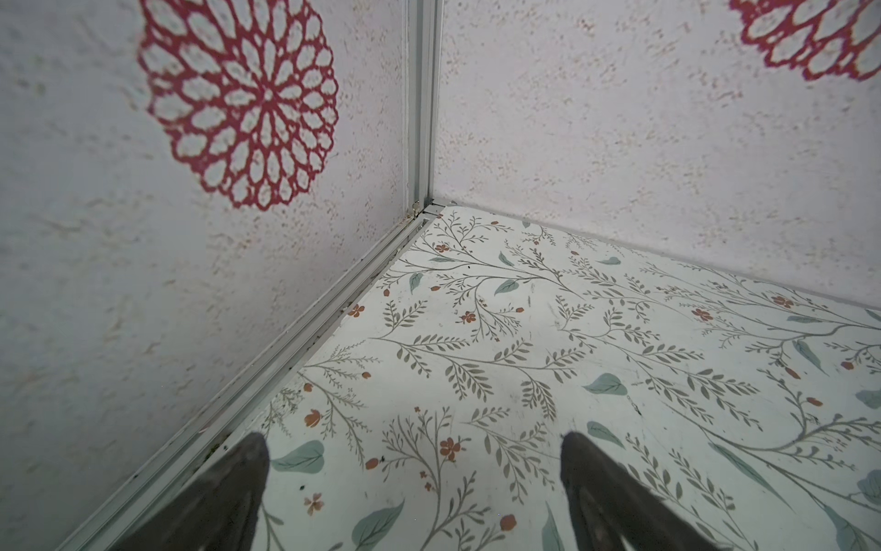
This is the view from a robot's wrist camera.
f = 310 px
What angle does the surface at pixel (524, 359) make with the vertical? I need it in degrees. 90
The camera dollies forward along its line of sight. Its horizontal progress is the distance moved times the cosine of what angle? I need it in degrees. 39
